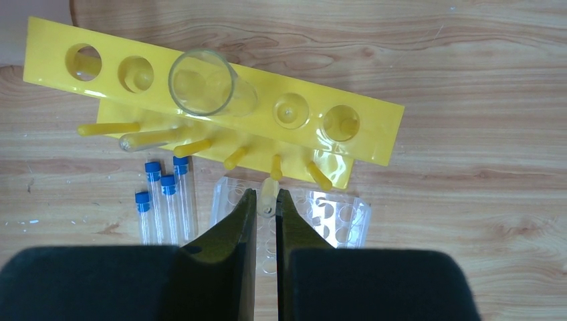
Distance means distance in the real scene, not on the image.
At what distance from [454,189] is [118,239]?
32.8cm

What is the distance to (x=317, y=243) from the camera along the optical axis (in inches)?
3.21

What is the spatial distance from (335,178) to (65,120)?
0.254 meters

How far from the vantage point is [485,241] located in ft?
0.916

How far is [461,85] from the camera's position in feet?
0.852

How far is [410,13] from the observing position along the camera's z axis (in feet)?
0.824

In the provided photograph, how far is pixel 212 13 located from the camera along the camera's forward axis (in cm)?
25.1

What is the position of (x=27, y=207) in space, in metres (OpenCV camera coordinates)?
(-0.244, 0.047, 0.275)

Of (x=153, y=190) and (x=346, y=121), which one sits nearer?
(x=346, y=121)

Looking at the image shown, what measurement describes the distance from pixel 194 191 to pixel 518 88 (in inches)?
12.38

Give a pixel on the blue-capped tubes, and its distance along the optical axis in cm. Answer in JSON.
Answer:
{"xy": [163, 200], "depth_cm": 27.2}

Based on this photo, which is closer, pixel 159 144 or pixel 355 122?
pixel 355 122

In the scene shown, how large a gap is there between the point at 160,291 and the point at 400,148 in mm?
268

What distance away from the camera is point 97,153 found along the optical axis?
268 mm

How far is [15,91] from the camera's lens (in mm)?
260

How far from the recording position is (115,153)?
26.8 centimetres

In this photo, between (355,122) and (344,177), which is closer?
(355,122)

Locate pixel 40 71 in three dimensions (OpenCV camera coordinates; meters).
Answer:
(-0.143, -0.052, 0.169)

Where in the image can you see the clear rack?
[327, 217]
